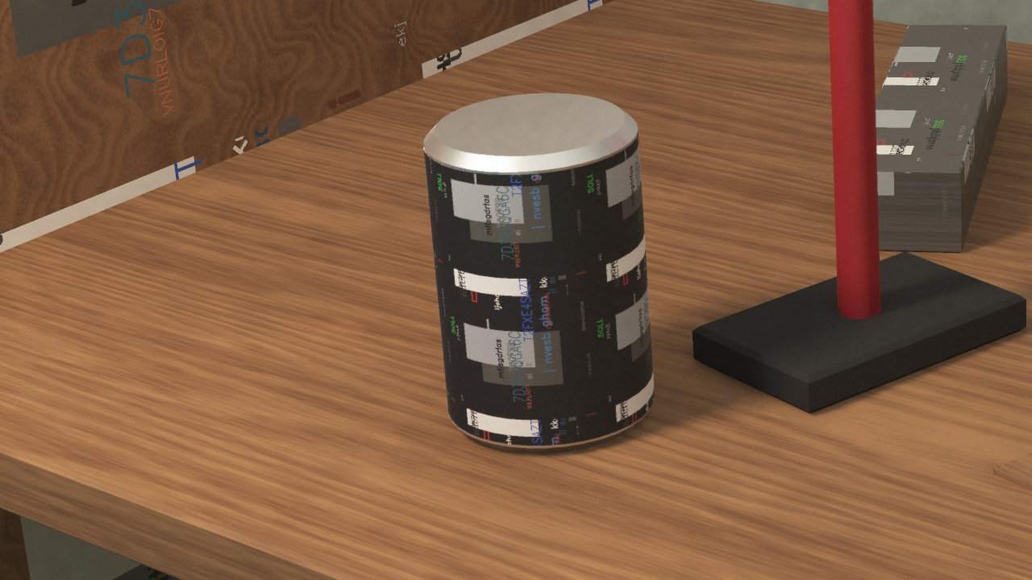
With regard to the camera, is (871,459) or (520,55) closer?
(871,459)

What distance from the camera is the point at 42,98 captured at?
115.1 cm

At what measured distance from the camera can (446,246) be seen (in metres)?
0.911

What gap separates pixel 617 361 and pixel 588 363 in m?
0.012

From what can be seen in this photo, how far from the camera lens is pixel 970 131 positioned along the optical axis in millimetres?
1095

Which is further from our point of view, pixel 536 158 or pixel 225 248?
pixel 225 248

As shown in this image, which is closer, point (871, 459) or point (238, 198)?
point (871, 459)

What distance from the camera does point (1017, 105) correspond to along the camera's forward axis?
1.227m

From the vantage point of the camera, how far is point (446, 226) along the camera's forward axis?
908 millimetres

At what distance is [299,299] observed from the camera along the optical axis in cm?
107.5

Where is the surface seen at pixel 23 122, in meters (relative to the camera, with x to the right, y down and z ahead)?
(-0.212, -0.072, 1.146)

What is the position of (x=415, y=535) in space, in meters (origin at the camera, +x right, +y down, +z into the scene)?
(-0.033, 0.081, 0.878)

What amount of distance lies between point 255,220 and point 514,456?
0.277 meters

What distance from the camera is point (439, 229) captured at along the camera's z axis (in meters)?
0.912

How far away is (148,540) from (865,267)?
276mm

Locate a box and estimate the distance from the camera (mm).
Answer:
(938, 133), 1096 mm

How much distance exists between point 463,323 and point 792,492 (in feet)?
0.419

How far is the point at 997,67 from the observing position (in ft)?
3.897
